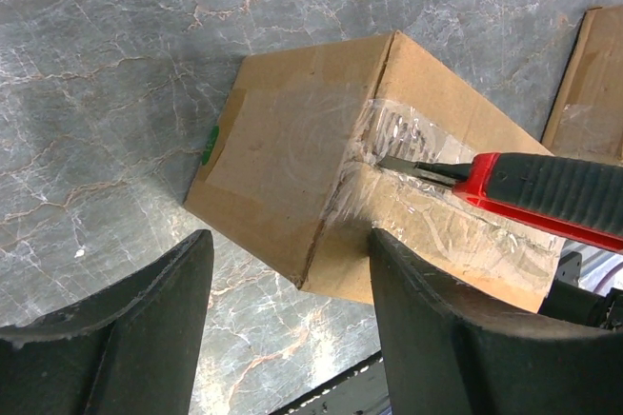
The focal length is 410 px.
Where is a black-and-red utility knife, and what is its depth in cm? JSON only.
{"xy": [616, 207], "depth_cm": 9.9}
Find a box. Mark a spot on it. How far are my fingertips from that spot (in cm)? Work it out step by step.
Where the fingertips would meet: at (288, 239), depth ~ 14.9 cm
Box: at (333, 105), depth ~ 15.3 cm
Forward = object depth - fingertip depth = 15.3 - 14.9 = 0.4 cm
Right of the fingertips ~ 1.7 cm
Down from the fingertips ~ -4.9 cm
Straight-line distance = sqrt(forward**2 + right**2 + down**2) = sqrt(0.4**2 + 1.7**2 + (-4.9)**2) = 5.2 cm
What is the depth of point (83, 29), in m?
0.19
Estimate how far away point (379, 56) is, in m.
0.14
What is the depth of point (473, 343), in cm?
6.2
